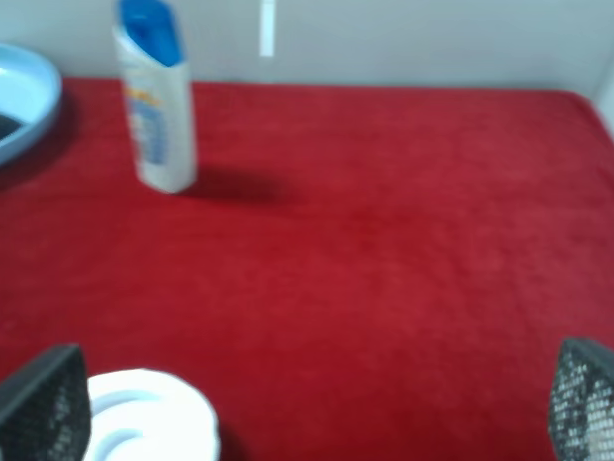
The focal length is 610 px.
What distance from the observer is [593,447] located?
0.382 feet

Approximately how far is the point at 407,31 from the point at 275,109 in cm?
16.5

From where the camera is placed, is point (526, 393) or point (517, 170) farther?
point (517, 170)

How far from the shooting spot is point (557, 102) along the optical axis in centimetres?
68.4

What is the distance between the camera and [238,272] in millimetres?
488

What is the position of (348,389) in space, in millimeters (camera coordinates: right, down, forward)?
(29, 110, 423)

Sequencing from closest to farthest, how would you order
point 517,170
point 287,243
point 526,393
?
point 526,393, point 287,243, point 517,170

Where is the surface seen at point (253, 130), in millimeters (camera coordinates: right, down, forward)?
(-55, -101, 615)

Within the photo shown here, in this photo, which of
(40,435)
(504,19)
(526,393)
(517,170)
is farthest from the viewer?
(504,19)

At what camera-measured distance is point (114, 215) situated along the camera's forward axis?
52.3cm

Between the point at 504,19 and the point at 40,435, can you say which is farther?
the point at 504,19

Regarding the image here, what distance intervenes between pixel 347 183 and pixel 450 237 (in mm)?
107

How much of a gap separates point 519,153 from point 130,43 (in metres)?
0.386

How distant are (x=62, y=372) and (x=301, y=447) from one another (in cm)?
30.7

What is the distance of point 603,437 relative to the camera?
112 mm

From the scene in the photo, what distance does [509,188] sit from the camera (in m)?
0.579

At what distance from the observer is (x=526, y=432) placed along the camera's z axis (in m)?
0.411

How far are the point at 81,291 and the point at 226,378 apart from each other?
136 millimetres

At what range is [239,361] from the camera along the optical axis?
433mm

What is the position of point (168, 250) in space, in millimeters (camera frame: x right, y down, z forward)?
(-114, 16, 499)

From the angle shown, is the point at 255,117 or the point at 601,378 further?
the point at 255,117

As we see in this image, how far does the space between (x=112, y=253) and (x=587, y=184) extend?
0.442 meters

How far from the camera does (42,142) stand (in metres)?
0.582
